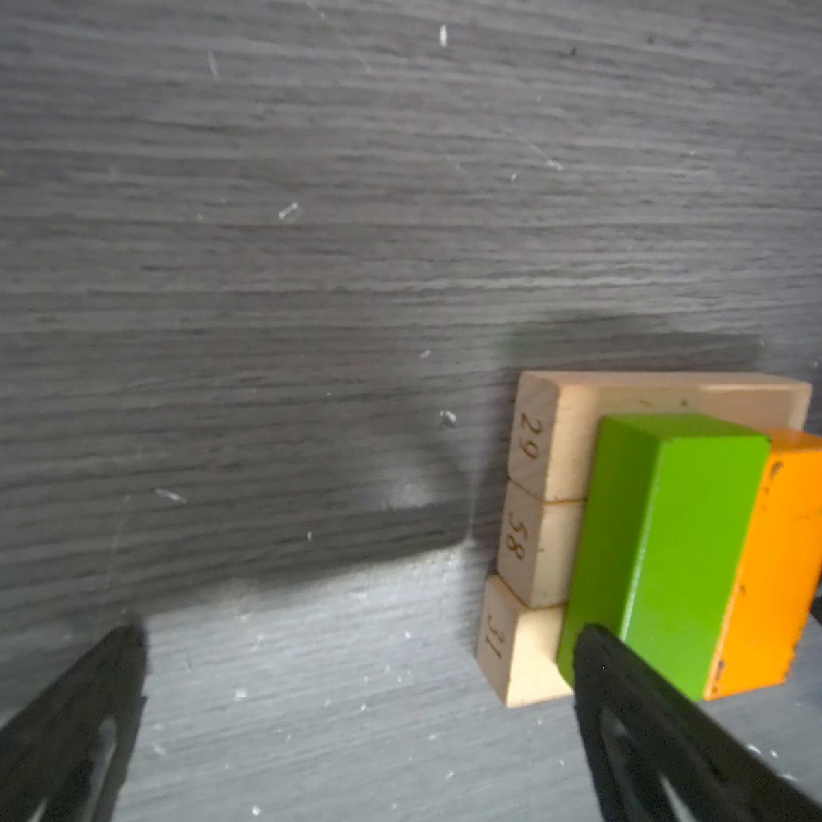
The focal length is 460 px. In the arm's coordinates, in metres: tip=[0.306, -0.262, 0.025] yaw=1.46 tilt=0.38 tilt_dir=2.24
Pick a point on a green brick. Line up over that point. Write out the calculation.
Green brick: at (677, 466)
Where the gripper would land: (330, 613)
Gap right in the image: about 0.060 m
Gap up in the image: about 0.039 m
Image right, in the arm's axes = (cos(yaw), sin(yaw)) = (cos(1.46), sin(1.46)) = (0.111, 0.994)
Image up, in the arm's axes = (-sin(yaw), cos(yaw)) = (-0.994, 0.111)
Move = gap right * image right + gap up * image up = 0.060 * (0.111, 0.994) + 0.039 * (-0.994, 0.111) = (-0.032, 0.064) m
New position = tip + move = (0.306, -0.262) + (-0.032, 0.064) = (0.274, -0.198) m
Length of the move = sqrt((-0.032)^2 + 0.064^2) = 0.072 m
Lined up to begin with (within 0.02 m)? 0.072 >= 0.02, so no
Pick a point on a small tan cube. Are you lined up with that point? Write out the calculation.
Small tan cube: at (517, 631)
Where the gripper would land: (330, 613)
Gap right in the image: about 0.042 m
Gap up in the image: about -0.002 m
Image right, in the arm's axes = (cos(yaw), sin(yaw)) = (cos(1.46), sin(1.46)) = (0.111, 0.994)
Image up, in the arm's axes = (-sin(yaw), cos(yaw)) = (-0.994, 0.111)
Move = gap right * image right + gap up * image up = 0.042 * (0.111, 0.994) + (-0.002) * (-0.994, 0.111) = (0.007, 0.042) m
New position = tip + move = (0.306, -0.262) + (0.007, 0.042) = (0.313, -0.220) m
Length of the move = sqrt(0.007^2 + 0.042^2) = 0.043 m
Lined up (within 0.02 m)? 0.043 >= 0.02, so no
